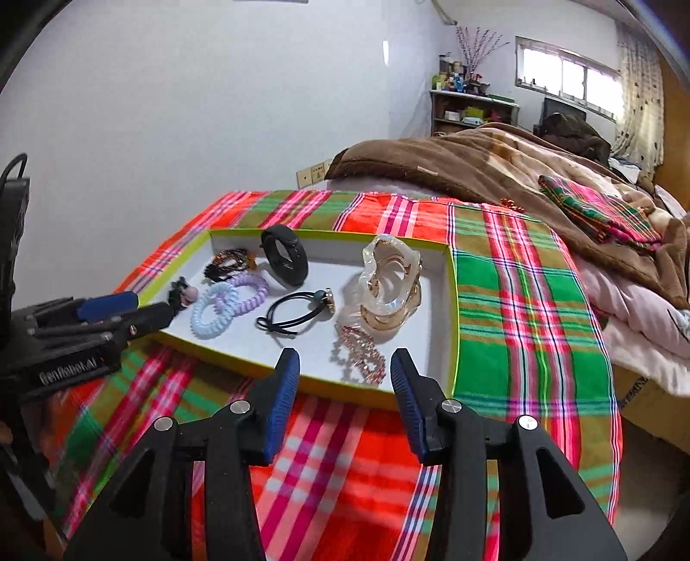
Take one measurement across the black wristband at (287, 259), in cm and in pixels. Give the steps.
Actual size ≈ 6.0 cm
Endpoints: (271, 226), (301, 285)
Apparent size = √((301 - 271)² + (285 - 226)²) = 66 px
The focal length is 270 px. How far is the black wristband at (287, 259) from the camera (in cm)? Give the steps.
Depth = focal length × actual size / apparent size = 270 × 6.0 / 66 = 24.5 cm
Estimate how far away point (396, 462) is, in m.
0.131
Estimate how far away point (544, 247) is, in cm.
26.7
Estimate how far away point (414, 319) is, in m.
0.208
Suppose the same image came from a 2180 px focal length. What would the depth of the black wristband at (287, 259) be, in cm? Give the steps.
Depth = focal length × actual size / apparent size = 2180 × 6.0 / 66 = 198.2 cm
